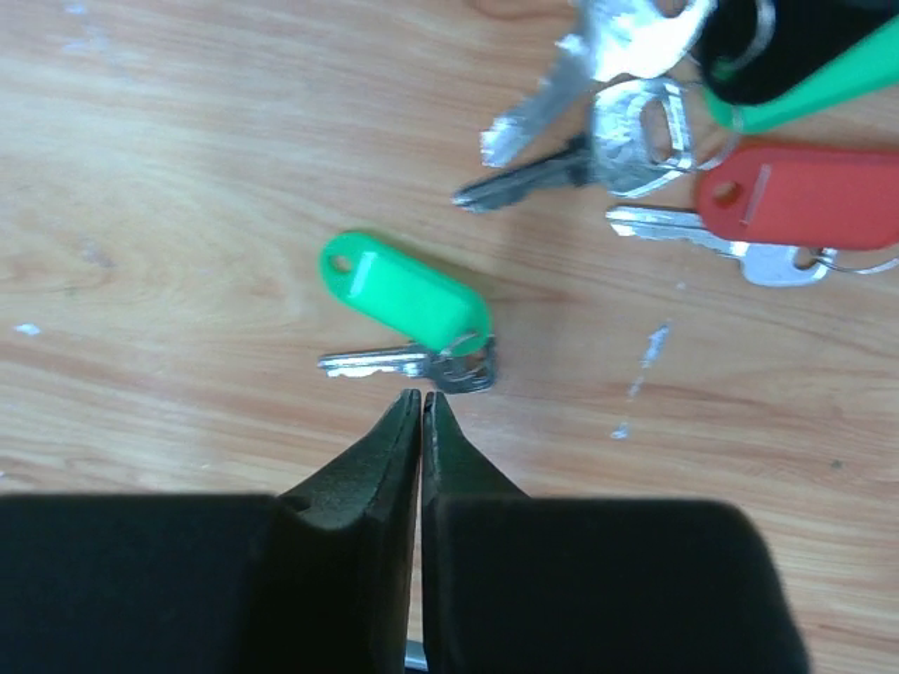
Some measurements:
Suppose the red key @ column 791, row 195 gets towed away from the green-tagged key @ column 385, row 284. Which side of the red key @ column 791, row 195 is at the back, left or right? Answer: left
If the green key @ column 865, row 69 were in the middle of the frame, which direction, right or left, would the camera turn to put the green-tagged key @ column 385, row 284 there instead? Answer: left
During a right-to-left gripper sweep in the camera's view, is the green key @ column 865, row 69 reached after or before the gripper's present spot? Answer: before
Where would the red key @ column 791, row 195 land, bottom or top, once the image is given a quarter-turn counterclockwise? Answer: top
